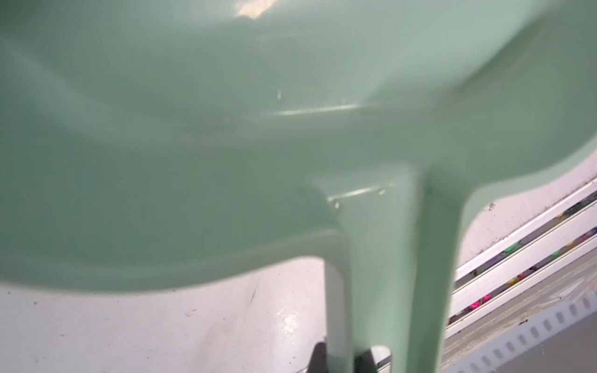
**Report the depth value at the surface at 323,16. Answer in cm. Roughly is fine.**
7 cm

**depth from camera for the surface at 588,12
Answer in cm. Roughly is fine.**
7 cm

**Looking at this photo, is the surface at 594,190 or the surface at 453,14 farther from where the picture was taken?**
the surface at 594,190

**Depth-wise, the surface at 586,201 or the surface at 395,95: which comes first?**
the surface at 395,95

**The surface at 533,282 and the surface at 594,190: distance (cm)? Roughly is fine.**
7 cm

